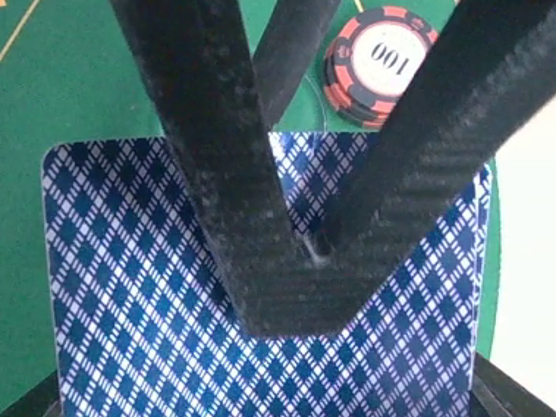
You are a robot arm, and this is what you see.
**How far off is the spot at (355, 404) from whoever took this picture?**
Roughly 7.9 centimetres.

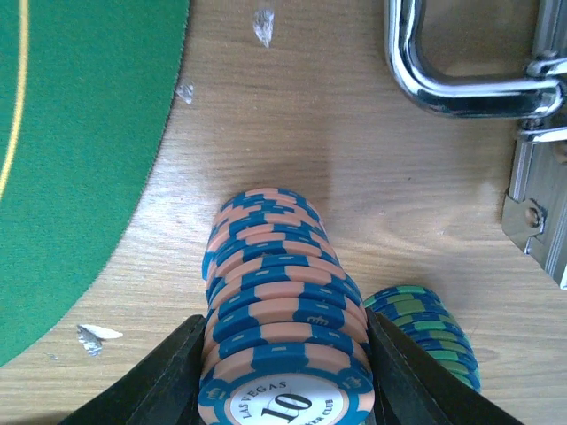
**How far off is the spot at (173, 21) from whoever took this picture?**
Roughly 8.4 centimetres.

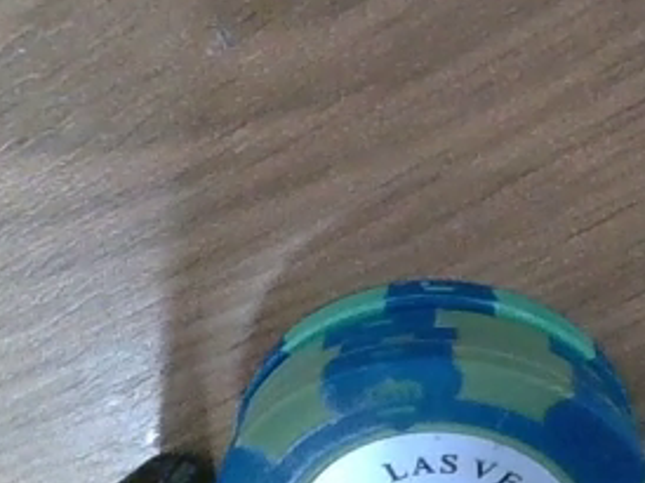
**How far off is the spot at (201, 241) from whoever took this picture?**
Roughly 8.6 centimetres.

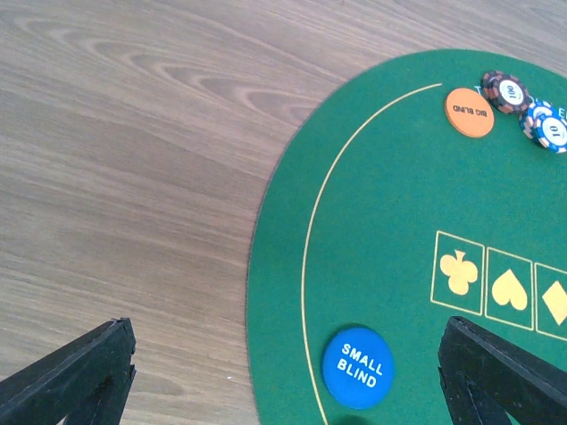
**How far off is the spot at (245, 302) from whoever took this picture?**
Roughly 22.3 centimetres.

